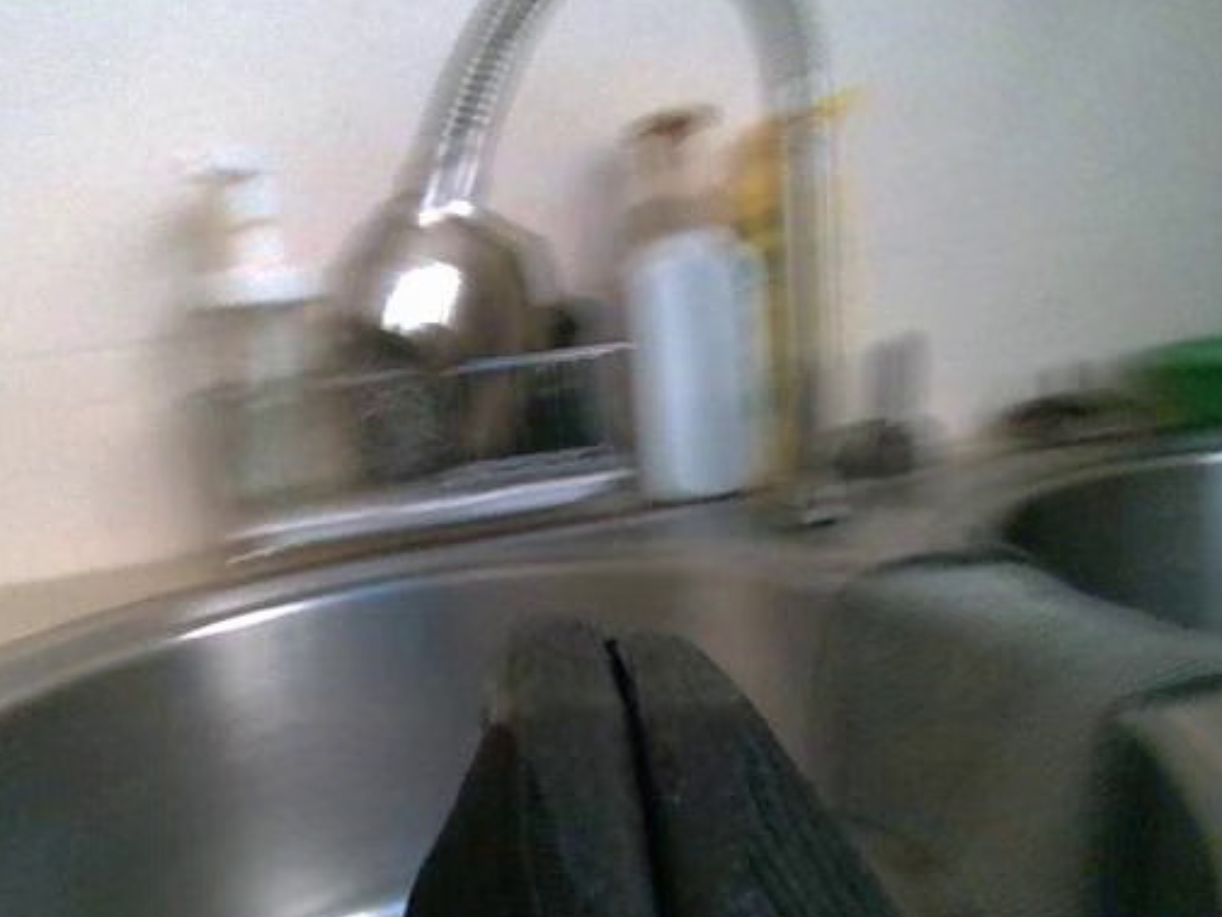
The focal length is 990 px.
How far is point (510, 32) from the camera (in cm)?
48.7
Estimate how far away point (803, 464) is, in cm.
45.5
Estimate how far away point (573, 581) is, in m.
0.45
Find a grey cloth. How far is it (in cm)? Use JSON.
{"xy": [975, 682], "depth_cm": 31.3}
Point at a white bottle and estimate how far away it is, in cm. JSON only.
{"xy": [694, 285], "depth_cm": 47.8}
